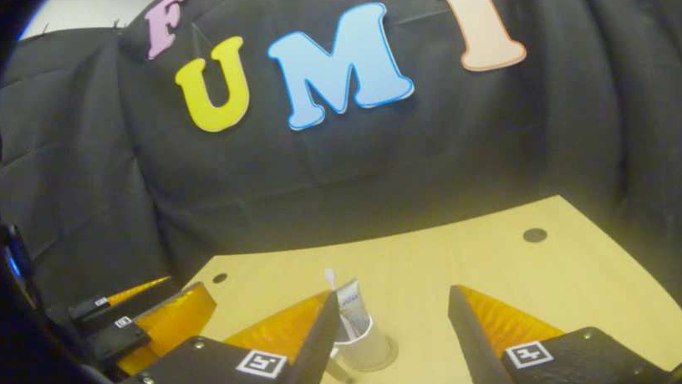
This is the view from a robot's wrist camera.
Question: Looking from the camera, how much further away is point (x=251, y=64) than the round coaster at (x=385, y=354)? I need it in cm. Roughly is fine.
Answer: 34 centimetres behind.

Question: Tell me whether point (x=286, y=147) is closer to the camera than point (x=479, y=12).
Answer: No.

Question: Using depth, how far is point (x=281, y=29) from the round coaster at (x=385, y=354)? I need it in cm. Roughly is fine.
Answer: I get 87 centimetres.

Question: What is the distance between the camera and point (x=580, y=157)? I need it in cm. Roughly is fine.
Answer: Roughly 50 centimetres.

Question: Under 120 centimetres from the camera, point (x=397, y=99)?
Answer: Yes.

